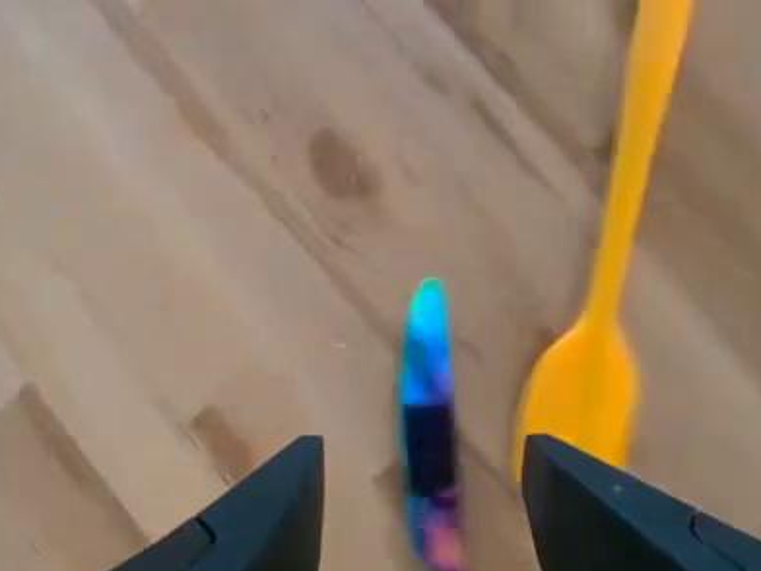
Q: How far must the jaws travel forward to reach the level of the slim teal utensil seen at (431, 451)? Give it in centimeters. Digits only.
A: 11.7
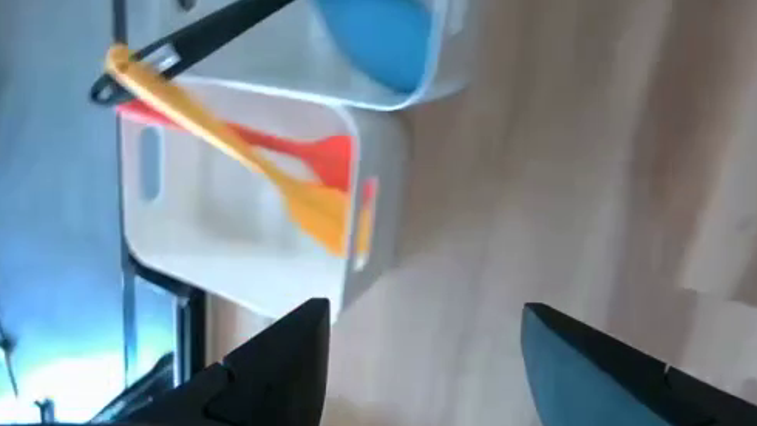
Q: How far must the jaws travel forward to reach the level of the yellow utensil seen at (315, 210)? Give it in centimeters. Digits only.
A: 24.7
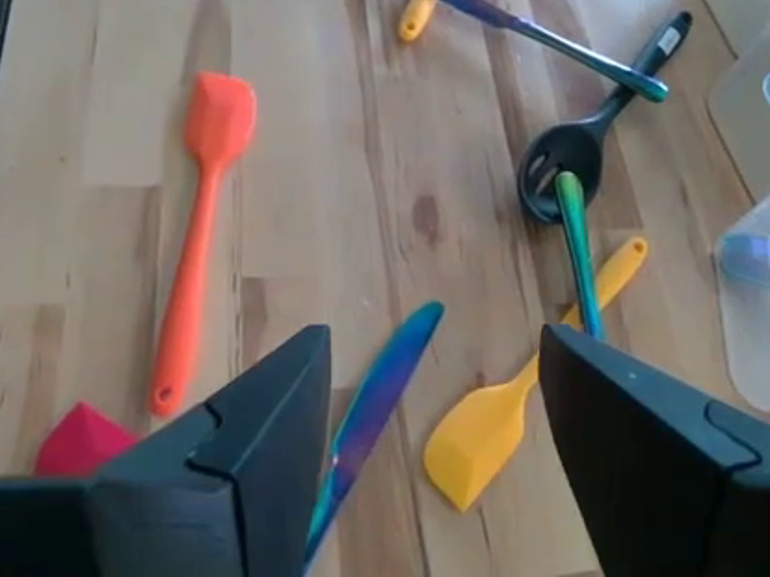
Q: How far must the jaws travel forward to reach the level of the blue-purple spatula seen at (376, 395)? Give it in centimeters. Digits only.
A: 17.2
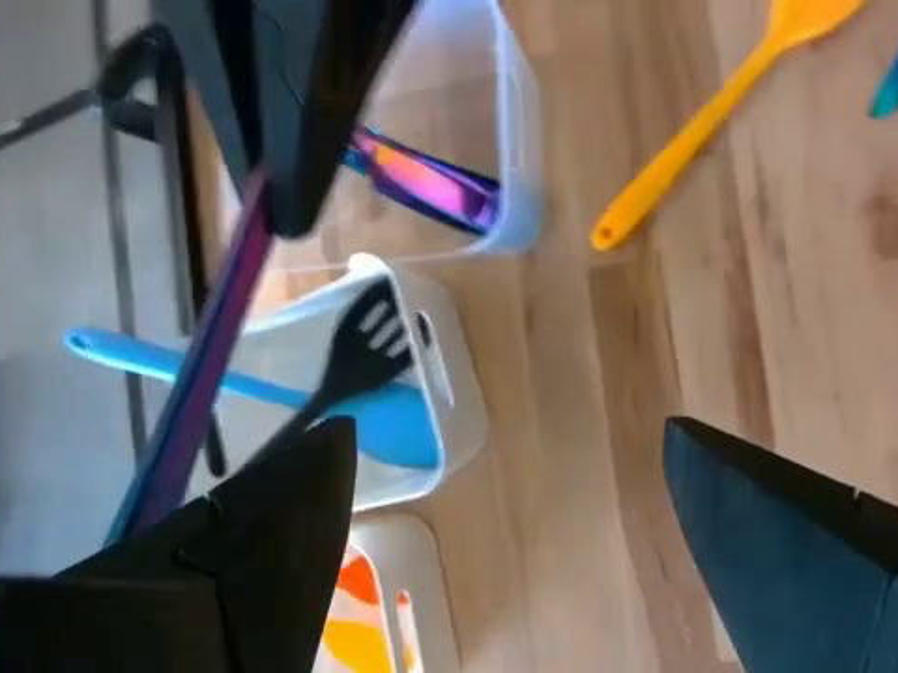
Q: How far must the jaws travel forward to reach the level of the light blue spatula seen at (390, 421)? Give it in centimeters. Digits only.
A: 25.5
